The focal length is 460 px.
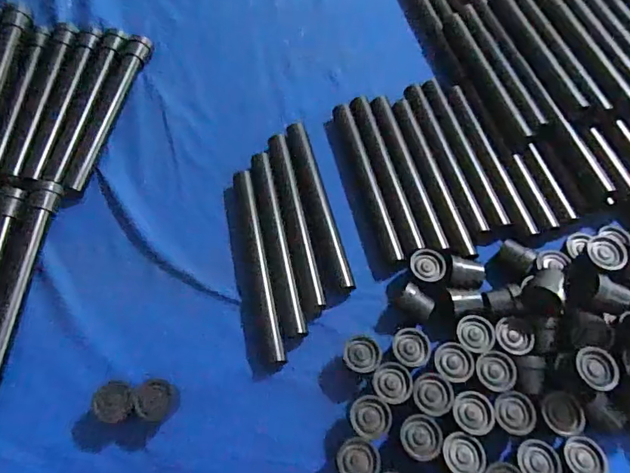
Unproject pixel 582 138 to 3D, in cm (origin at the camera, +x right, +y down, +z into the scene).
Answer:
(30.7, -11.3, 53.5)

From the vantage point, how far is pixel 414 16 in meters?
0.667

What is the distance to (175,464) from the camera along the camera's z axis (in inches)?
15.82

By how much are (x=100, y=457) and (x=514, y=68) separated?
0.619m

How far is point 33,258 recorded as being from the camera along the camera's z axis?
47.1 centimetres

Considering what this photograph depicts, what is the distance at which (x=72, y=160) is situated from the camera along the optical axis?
0.528 m

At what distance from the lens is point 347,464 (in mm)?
387

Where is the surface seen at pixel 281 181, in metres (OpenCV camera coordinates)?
(-0.038, -0.064, 0.523)

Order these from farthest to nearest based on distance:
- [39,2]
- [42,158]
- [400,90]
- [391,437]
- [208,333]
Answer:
[39,2] > [400,90] > [42,158] > [208,333] > [391,437]

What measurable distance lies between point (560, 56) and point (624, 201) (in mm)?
191

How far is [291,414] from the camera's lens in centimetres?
42.6

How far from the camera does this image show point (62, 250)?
48.0cm

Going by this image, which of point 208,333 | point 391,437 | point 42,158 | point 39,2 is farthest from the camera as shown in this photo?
point 39,2

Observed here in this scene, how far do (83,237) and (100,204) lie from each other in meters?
0.044

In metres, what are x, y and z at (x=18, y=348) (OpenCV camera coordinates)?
(-0.286, 0.108, 0.433)

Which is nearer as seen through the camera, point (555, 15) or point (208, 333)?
point (208, 333)

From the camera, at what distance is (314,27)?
658 millimetres

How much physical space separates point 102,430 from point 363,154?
38.9 centimetres

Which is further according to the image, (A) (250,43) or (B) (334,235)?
(A) (250,43)

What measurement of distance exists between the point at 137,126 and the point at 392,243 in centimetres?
34.8

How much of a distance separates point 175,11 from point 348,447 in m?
0.628

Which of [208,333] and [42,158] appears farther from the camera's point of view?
[42,158]

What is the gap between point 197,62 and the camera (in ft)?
2.028
